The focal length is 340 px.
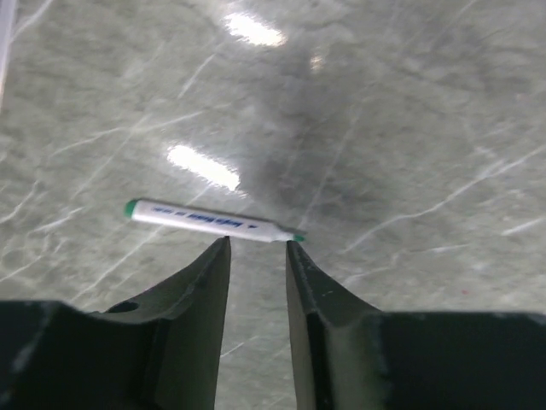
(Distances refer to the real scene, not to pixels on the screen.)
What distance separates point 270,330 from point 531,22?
243 millimetres

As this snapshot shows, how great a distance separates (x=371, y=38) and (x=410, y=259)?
139 mm

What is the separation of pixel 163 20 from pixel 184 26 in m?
0.011

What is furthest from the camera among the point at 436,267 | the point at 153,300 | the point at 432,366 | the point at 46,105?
the point at 436,267

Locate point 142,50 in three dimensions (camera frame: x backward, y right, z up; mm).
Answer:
(-179, -70, 84)

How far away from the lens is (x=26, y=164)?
20.5 centimetres

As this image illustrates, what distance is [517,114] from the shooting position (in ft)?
0.608

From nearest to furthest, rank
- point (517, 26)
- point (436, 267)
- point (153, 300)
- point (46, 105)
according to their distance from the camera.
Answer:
point (153, 300), point (517, 26), point (46, 105), point (436, 267)

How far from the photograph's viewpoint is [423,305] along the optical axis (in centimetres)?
23.6

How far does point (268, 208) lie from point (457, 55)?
5.30 inches

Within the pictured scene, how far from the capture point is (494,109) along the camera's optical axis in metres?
0.185

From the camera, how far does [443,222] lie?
0.212m

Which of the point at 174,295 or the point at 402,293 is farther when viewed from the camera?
the point at 402,293

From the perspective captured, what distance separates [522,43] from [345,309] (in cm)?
18.5

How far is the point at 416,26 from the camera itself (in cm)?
17.1

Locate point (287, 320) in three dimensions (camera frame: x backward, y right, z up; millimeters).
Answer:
(-244, 11, -83)

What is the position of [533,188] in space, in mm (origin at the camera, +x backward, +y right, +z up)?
(-201, 160, 11)

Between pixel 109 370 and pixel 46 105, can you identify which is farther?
pixel 46 105

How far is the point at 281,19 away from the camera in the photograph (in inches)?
6.75

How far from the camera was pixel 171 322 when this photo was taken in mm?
61

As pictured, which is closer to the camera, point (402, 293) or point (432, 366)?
point (432, 366)

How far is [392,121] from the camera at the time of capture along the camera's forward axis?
189mm

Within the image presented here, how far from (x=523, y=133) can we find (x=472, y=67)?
51 millimetres
